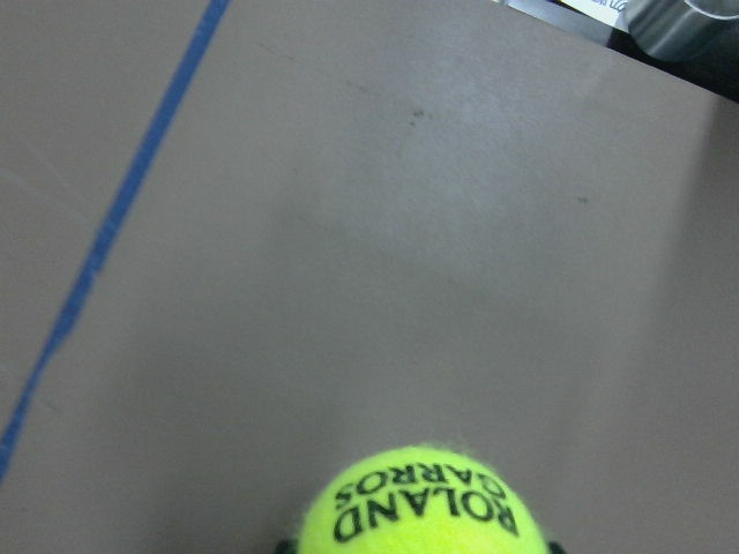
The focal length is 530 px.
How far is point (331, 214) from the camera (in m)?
0.292
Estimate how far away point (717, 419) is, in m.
0.290
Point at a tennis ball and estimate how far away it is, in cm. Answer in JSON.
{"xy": [411, 499], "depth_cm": 12.9}
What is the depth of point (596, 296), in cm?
29.5
